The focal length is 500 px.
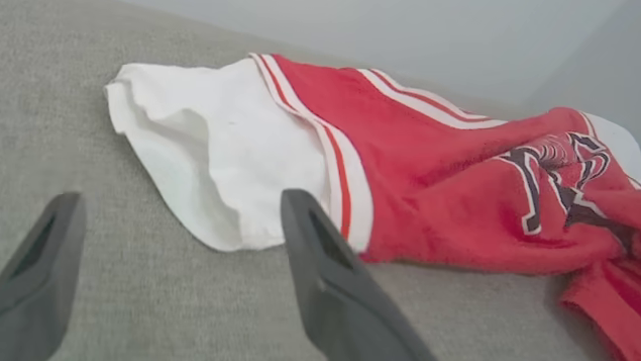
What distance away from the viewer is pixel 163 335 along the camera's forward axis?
16.8 centimetres

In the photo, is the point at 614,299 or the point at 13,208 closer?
the point at 13,208

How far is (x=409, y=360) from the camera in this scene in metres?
0.075

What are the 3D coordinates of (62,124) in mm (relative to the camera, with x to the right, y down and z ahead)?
(-114, -24, 204)

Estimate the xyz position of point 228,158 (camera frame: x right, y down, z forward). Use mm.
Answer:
(-38, -9, 208)

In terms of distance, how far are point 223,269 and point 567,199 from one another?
0.191m

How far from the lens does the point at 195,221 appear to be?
0.201 m

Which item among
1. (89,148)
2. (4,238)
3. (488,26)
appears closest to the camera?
(4,238)

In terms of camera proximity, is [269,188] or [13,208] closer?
[13,208]

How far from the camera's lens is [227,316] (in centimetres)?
18.6

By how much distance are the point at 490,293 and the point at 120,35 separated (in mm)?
239

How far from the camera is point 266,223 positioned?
0.206 m

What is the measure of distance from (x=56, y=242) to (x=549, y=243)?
0.835ft

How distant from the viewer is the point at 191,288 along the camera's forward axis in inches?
7.27

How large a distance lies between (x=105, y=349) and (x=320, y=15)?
481mm

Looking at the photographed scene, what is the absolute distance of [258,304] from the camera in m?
0.196

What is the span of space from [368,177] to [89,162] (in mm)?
124

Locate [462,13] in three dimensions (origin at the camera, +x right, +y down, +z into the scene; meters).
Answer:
(0.170, -0.203, 0.645)

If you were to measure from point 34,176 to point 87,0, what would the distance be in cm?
16.0

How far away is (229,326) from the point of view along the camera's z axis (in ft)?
0.603

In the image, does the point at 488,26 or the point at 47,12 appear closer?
the point at 47,12

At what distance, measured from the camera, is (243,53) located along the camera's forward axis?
32.3 centimetres

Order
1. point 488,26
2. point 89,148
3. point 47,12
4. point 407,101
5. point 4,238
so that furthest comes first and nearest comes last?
1. point 488,26
2. point 407,101
3. point 47,12
4. point 89,148
5. point 4,238
